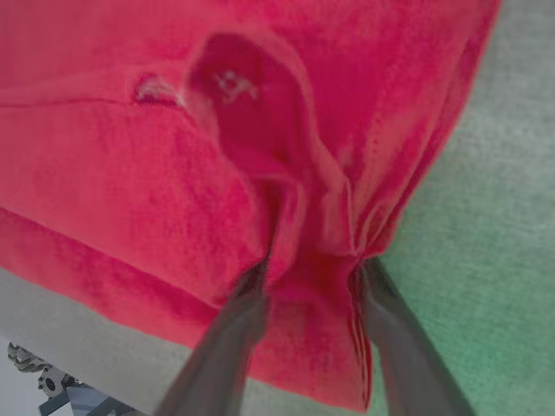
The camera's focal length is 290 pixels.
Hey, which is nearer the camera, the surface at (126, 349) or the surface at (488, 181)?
surface at (488, 181)
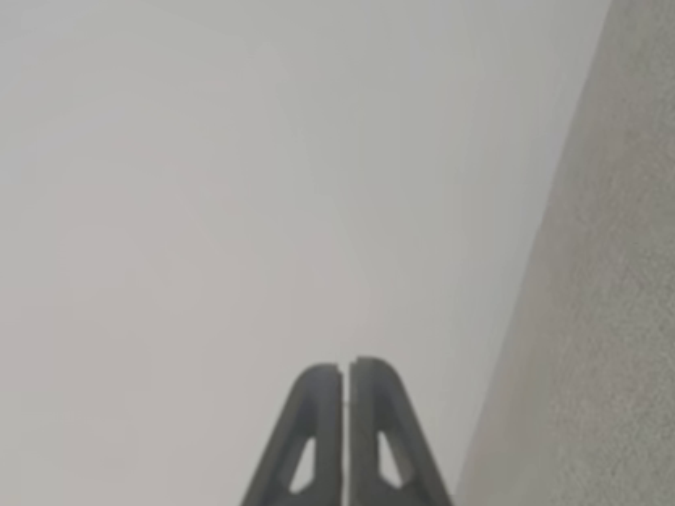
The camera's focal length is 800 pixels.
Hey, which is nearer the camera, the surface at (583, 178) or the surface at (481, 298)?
surface at (583, 178)
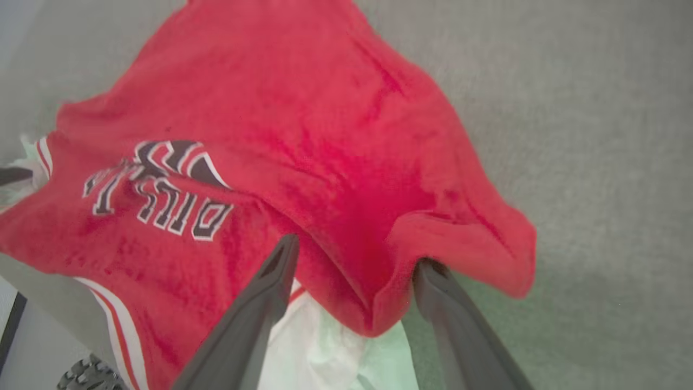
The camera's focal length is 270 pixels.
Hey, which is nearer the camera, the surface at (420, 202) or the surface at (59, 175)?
surface at (420, 202)
